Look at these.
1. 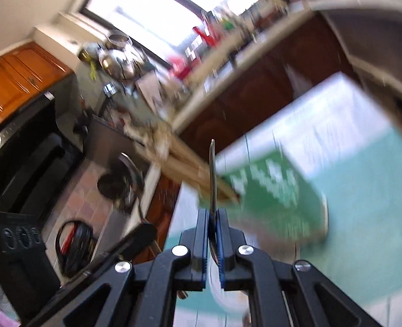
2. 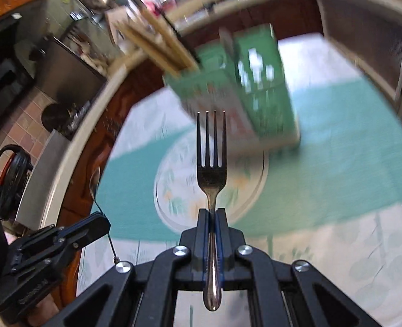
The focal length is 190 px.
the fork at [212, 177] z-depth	13 cm
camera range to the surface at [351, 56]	47 cm
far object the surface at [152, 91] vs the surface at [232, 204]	The surface at [152, 91]
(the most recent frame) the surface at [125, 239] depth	29 cm
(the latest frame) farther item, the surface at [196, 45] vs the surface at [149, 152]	The surface at [196, 45]
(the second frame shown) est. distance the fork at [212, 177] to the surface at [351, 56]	83 cm
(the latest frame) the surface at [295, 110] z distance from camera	25 cm
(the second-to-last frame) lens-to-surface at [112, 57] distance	97 cm
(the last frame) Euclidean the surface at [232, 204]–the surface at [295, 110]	17 cm
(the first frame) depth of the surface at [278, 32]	63 cm
